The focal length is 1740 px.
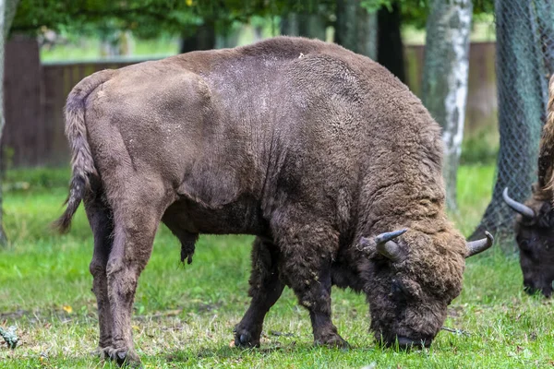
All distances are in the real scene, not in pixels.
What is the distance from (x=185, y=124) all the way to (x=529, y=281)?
243 inches

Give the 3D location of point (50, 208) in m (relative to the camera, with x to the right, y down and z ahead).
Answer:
(-4.01, 0.43, 30.73)

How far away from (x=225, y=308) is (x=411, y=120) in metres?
4.00

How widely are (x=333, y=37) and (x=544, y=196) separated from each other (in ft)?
48.9

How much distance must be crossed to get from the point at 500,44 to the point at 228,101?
317 inches

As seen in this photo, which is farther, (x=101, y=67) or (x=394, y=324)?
(x=101, y=67)

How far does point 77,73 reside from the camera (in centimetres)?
4497

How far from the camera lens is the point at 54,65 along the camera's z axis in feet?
147

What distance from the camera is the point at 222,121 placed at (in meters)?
12.6

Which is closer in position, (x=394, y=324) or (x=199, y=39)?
(x=394, y=324)

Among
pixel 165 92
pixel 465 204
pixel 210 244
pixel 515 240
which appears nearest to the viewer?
pixel 165 92

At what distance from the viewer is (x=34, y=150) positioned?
45.2 m

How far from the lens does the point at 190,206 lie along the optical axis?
40.9ft

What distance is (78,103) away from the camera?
12.0m

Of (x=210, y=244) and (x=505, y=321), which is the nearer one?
(x=505, y=321)

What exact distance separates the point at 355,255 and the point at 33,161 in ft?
108

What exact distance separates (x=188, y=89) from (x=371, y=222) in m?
1.72

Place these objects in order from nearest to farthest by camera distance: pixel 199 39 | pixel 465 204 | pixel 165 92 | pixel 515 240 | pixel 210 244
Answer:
1. pixel 165 92
2. pixel 515 240
3. pixel 210 244
4. pixel 465 204
5. pixel 199 39

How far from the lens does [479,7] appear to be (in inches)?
974

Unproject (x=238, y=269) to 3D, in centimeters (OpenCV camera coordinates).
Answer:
(-43, 96, 1950)

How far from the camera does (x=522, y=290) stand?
1725 centimetres

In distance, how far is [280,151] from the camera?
506 inches

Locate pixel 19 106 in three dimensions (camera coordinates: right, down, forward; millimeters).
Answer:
(-6535, -1983, 44187)
